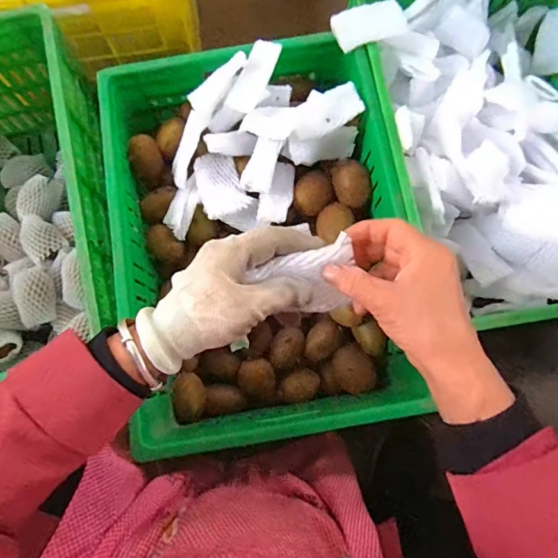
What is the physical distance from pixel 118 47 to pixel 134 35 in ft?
0.12

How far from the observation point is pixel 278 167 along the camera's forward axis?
0.61 m

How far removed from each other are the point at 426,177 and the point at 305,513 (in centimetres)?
40.6

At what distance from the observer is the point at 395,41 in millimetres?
585

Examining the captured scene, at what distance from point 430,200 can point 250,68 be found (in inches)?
11.16

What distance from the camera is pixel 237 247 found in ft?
1.03

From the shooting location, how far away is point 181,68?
607 millimetres

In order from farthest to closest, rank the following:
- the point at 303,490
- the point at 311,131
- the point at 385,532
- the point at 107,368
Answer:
the point at 311,131 > the point at 303,490 > the point at 385,532 > the point at 107,368

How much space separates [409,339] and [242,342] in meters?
0.39

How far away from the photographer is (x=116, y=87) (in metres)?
0.59

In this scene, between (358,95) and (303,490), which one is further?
(358,95)

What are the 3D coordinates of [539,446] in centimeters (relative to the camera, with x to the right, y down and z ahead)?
(15.2, 9.7, 27.2)

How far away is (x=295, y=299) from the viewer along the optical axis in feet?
1.08

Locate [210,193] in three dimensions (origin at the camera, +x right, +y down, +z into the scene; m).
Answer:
(-0.091, -0.114, 0.591)

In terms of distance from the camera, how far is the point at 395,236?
1.060 feet

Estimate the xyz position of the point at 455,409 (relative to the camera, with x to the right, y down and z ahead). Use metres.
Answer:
(0.109, 0.080, 0.285)

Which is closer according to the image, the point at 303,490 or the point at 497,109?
the point at 303,490

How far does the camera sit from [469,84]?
600mm

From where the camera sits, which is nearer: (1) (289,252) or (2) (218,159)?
(1) (289,252)

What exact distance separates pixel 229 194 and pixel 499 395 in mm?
416

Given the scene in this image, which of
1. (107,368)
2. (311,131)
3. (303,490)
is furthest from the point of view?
(311,131)

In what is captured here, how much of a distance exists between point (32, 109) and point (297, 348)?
62.4cm

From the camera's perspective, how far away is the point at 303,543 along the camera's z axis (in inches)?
15.75
